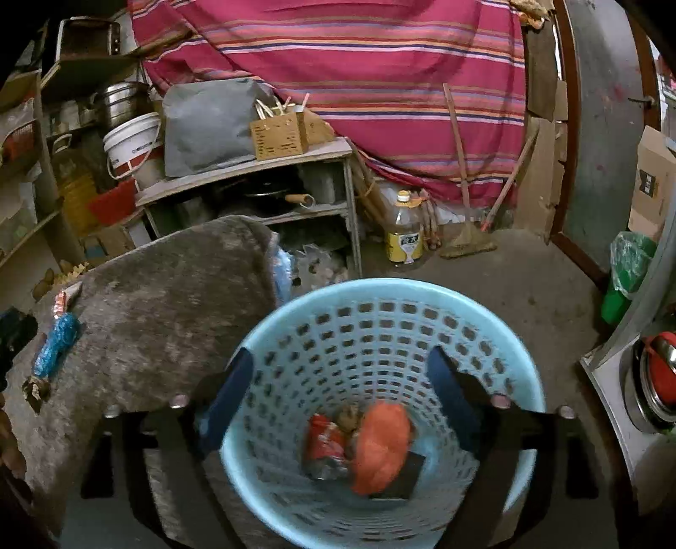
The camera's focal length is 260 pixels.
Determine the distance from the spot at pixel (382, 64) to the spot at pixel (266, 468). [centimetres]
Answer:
124.9 centimetres or so.
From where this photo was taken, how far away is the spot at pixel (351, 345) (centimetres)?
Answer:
The camera is 30.2 centimetres from the spot at pixel (351, 345).
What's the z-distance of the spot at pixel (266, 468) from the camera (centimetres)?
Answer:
About 16.1 centimetres.
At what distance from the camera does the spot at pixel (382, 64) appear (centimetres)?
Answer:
That's 80.6 centimetres.
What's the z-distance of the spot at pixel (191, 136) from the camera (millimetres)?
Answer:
About 697 millimetres.
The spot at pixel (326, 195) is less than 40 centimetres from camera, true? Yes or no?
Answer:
no
